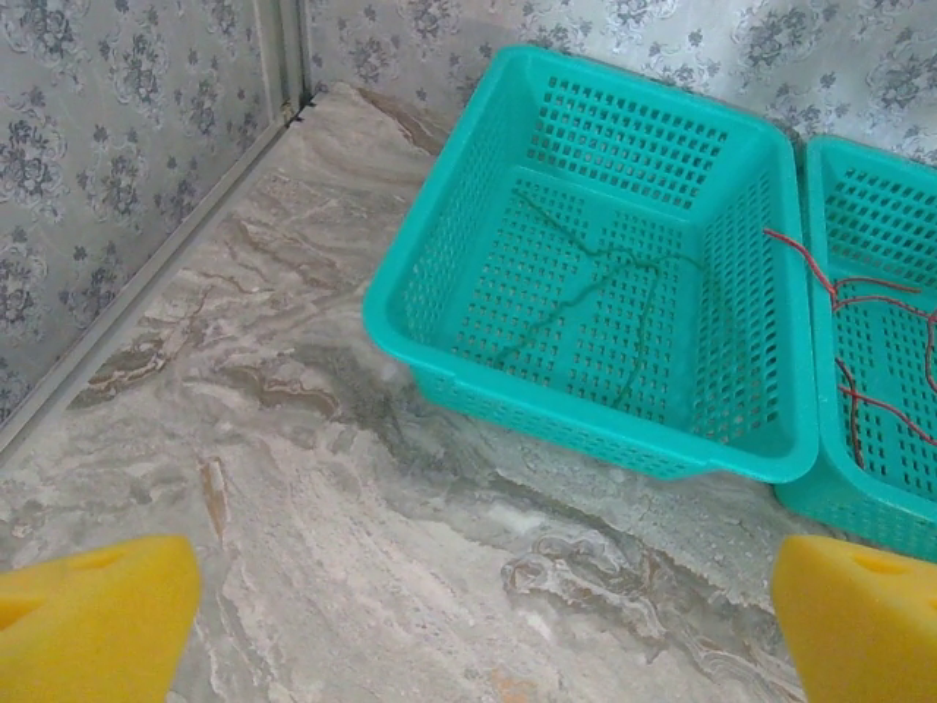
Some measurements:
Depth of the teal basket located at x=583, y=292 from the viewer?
48.6 cm
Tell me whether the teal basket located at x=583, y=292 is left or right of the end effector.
right
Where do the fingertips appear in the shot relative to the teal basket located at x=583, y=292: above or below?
below
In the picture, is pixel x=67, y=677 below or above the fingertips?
below
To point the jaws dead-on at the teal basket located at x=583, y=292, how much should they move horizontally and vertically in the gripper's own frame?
8.5 cm right; 9.2 cm down
